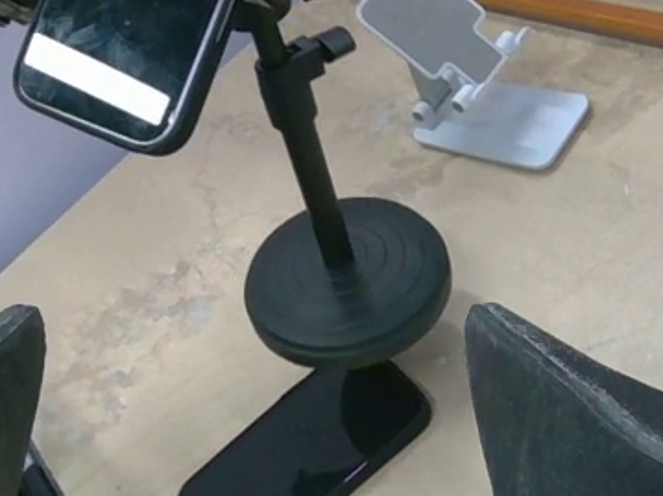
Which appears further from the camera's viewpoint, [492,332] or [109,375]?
[109,375]

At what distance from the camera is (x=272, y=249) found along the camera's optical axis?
446mm

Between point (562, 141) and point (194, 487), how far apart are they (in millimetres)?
315

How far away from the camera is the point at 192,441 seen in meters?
0.51

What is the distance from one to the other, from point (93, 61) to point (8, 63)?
453 mm

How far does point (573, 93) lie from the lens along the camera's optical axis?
548 millimetres

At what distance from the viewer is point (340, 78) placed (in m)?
0.68

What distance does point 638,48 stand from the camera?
0.56 meters

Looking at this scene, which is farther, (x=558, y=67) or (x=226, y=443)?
(x=558, y=67)

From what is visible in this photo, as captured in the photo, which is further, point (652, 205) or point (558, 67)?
point (558, 67)

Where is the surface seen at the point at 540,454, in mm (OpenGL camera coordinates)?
(29, -29, -115)

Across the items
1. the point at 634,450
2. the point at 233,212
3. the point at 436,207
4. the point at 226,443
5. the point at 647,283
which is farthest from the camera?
the point at 233,212

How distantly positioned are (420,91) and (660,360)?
0.25 meters

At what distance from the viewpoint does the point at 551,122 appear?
54.1 centimetres

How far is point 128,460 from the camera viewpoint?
518 mm

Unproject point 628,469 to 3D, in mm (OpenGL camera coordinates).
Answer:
(31, -24, -88)

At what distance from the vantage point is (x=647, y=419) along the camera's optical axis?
0.09m

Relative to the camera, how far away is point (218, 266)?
600 mm

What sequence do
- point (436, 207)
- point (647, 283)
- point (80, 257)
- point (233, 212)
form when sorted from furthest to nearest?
point (80, 257), point (233, 212), point (436, 207), point (647, 283)

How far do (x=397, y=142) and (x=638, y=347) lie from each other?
0.24 m

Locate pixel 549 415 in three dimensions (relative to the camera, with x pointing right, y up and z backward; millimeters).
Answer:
(29, -23, -111)

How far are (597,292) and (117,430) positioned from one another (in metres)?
0.32

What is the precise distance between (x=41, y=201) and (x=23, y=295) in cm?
10.7
